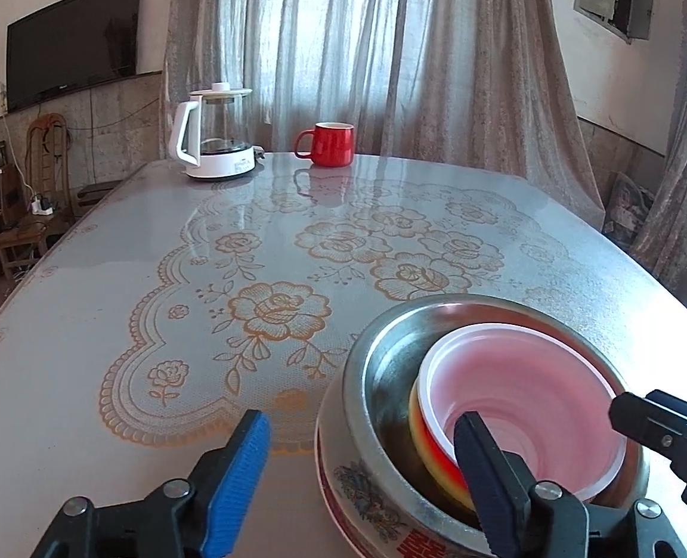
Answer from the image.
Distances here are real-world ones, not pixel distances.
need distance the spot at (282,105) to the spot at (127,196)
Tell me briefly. Somewhere around 133.7 centimeters.
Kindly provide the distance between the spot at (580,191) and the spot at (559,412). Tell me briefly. About 206.3 centimeters apart.
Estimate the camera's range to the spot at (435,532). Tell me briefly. Somewhere near 10.3 centimeters.
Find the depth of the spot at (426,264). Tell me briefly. I'd estimate 41.7 centimeters.
